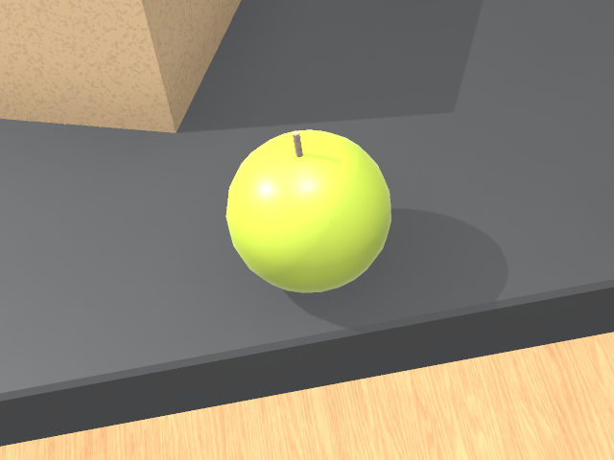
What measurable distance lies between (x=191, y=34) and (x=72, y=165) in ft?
0.256

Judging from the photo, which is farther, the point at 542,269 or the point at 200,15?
the point at 200,15

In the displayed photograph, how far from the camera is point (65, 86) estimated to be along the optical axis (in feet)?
1.709

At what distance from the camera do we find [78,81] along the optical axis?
20.35 inches

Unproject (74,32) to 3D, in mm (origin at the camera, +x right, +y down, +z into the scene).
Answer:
(-96, -82, 497)

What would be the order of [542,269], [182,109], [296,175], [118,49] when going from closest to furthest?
1. [296,175]
2. [542,269]
3. [118,49]
4. [182,109]

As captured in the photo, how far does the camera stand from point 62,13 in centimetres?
49.1

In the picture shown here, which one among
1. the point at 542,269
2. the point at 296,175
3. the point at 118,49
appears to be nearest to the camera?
the point at 296,175

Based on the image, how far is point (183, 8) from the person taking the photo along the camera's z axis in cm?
51.9

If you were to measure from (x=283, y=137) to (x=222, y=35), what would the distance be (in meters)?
0.152

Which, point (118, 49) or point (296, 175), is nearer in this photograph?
point (296, 175)

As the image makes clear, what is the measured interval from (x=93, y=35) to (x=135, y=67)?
22 mm

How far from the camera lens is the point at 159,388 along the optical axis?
44.0cm

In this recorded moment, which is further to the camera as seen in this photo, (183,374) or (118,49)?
(118,49)

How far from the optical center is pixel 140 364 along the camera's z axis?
0.434 m

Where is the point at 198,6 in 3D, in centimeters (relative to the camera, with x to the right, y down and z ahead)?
(-4.9, -10.0, 53.5)

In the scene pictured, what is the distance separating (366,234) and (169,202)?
10.8cm

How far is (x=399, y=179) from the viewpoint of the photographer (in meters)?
0.486

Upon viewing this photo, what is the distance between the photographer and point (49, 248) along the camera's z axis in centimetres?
48.3

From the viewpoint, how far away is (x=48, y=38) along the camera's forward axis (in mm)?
503

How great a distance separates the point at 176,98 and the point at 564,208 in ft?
0.568

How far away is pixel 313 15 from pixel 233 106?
72mm

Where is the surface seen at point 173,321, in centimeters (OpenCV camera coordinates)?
(-5.0, 3.4, 44.7)
